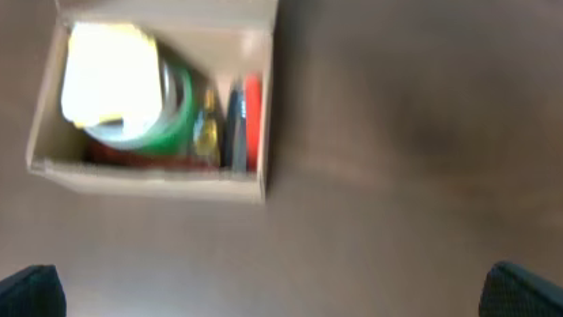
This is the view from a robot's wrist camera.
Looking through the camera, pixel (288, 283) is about 42.2 cm away.
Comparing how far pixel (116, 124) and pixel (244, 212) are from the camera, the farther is pixel (244, 212).
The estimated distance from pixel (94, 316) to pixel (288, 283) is 18.3 cm.
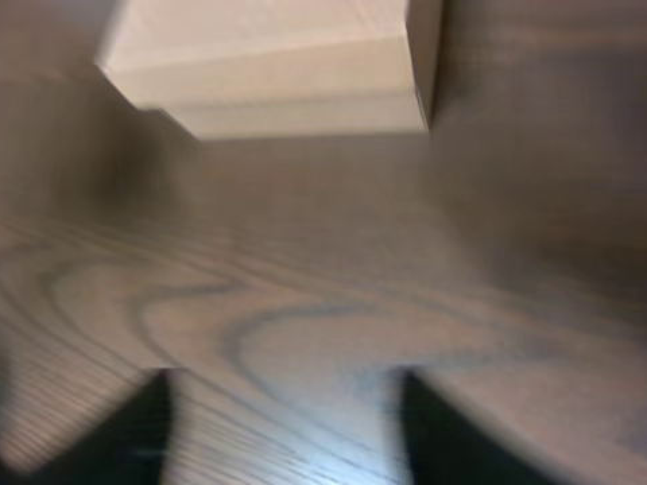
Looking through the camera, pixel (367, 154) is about 31.1 cm away.
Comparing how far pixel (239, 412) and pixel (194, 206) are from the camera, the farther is pixel (194, 206).
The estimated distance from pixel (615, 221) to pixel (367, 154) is 15.0 cm.
